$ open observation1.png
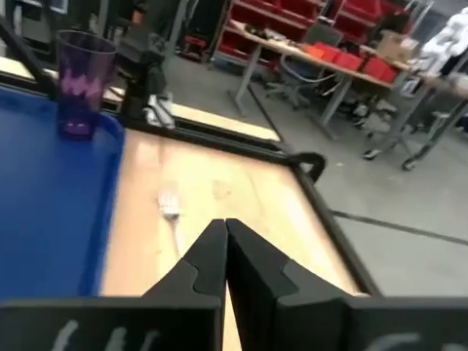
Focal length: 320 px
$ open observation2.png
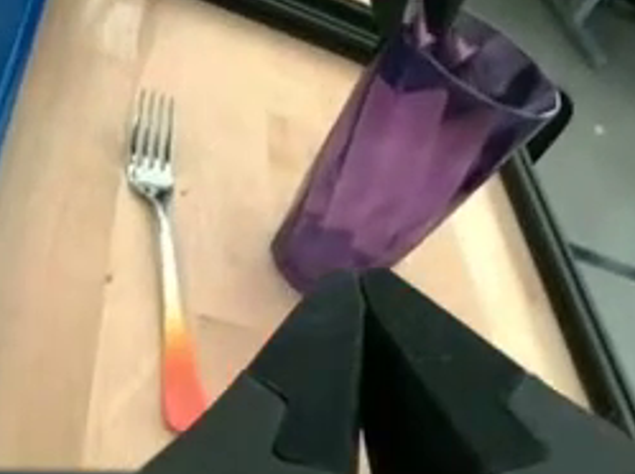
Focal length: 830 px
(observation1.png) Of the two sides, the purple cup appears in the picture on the left.
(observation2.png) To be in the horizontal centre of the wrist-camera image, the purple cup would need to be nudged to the left.
